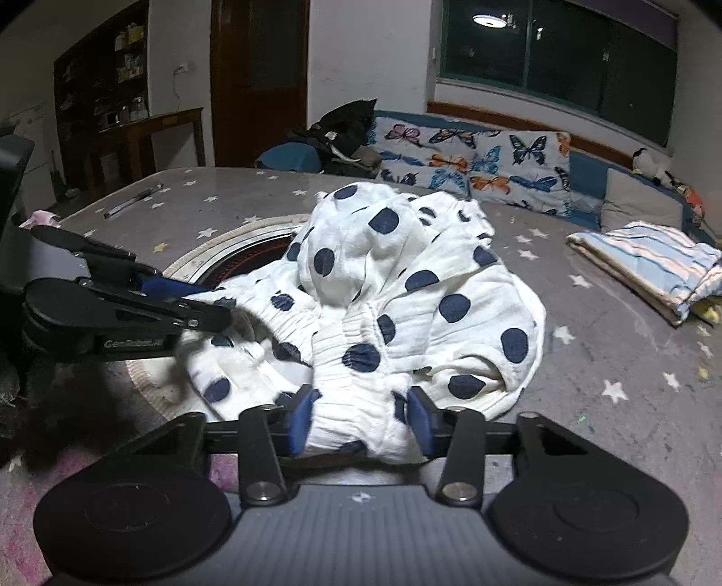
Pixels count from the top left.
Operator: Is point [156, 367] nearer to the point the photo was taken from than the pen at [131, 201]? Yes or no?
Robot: Yes
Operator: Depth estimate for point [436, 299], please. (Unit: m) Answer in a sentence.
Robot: From the viewpoint of this photo, point [436, 299] is 0.178 m away.
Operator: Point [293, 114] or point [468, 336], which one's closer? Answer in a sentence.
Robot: Between point [468, 336] and point [293, 114], the one that comes first in depth is point [468, 336].
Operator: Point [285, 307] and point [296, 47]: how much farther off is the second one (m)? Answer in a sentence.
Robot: Point [296, 47] is farther from the camera than point [285, 307] by 1.565 m.
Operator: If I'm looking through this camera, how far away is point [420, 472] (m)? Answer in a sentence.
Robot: The depth of point [420, 472] is 0.148 m.
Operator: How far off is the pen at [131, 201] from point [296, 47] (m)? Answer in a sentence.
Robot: Point [296, 47] and the pen at [131, 201] sit about 2.102 m from each other.
